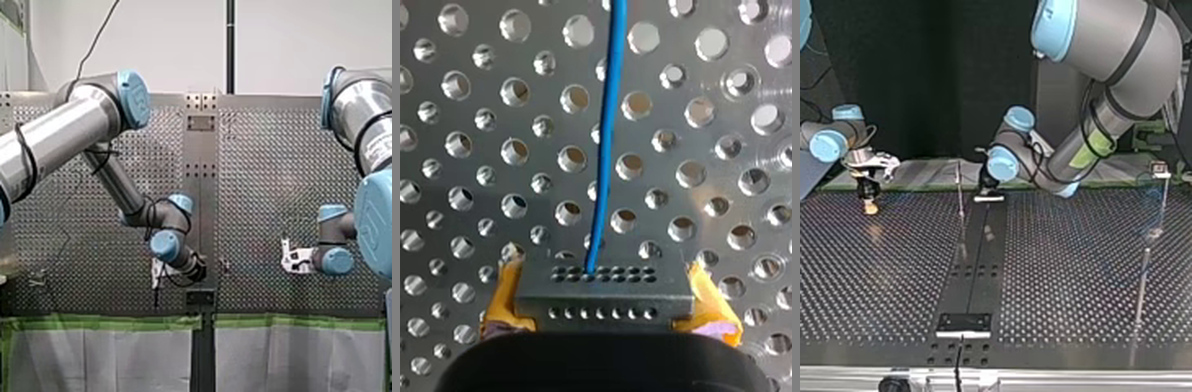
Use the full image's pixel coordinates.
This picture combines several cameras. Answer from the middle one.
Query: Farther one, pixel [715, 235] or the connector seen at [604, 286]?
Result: Pixel [715, 235]
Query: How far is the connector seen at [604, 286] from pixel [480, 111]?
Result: 8.3 centimetres
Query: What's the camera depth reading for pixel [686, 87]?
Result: 15.3 centimetres
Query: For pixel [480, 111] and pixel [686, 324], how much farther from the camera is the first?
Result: 5.4 centimetres
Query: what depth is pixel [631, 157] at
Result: 16.6 centimetres
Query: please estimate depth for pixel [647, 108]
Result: 15.7 centimetres
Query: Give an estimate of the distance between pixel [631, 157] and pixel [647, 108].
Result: 1.8 centimetres
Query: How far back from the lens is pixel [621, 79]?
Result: 15.4 centimetres
